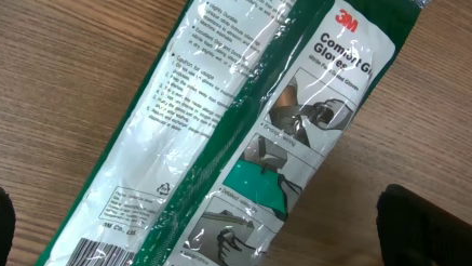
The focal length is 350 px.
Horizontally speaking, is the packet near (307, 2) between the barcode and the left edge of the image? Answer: no
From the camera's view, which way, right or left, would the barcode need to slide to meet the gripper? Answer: right
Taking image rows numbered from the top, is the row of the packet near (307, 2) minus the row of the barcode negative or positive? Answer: negative
